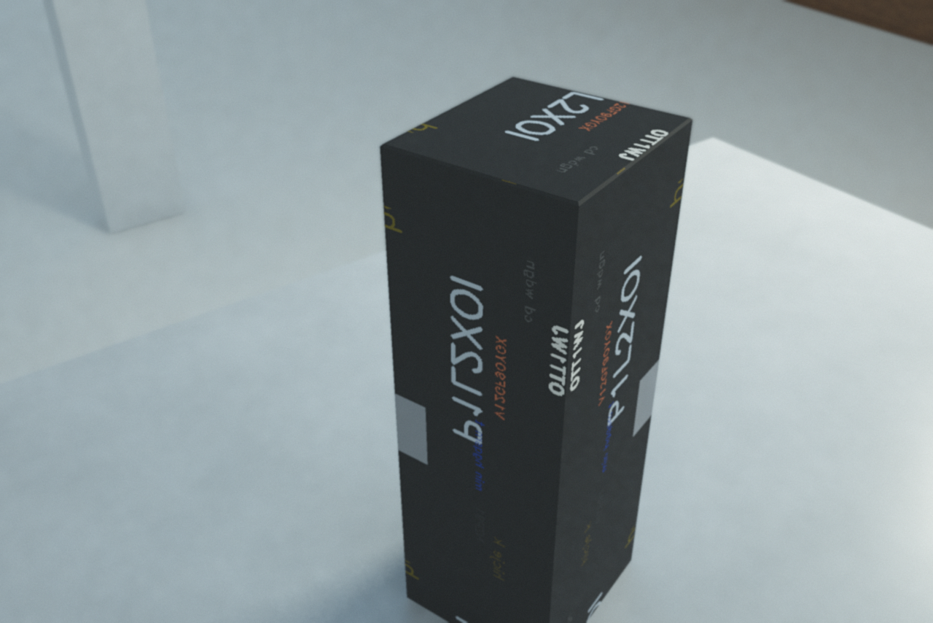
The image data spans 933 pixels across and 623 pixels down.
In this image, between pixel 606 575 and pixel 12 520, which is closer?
pixel 606 575

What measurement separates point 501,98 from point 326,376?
0.835 feet

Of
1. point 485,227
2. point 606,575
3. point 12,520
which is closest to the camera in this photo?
point 485,227

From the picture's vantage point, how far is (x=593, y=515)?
34.0cm

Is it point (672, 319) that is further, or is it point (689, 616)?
point (672, 319)

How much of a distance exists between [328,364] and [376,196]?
1774 millimetres

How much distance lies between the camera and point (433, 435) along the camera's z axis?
0.327 meters

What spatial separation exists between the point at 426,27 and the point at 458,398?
3.306 m

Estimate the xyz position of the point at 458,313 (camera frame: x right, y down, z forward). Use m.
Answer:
(-0.003, 0.001, 0.290)

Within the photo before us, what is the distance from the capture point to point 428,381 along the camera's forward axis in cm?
31.4

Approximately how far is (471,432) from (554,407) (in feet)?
0.134

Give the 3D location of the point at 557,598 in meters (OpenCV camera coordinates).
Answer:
(0.033, 0.105, 0.337)

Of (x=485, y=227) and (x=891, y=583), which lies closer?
(x=485, y=227)

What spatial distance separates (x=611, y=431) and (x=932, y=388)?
0.901 ft

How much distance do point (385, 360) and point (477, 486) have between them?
21.5cm

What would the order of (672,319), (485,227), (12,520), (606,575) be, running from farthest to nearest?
(672,319)
(12,520)
(606,575)
(485,227)

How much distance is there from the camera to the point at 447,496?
0.339 metres

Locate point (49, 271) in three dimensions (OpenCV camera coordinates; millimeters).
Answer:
(-897, -87, 1979)

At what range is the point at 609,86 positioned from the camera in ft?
9.521

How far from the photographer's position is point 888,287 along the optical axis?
594 millimetres

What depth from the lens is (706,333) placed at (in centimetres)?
55.3

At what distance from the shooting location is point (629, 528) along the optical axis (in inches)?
15.23

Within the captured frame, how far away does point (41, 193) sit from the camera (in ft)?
7.509
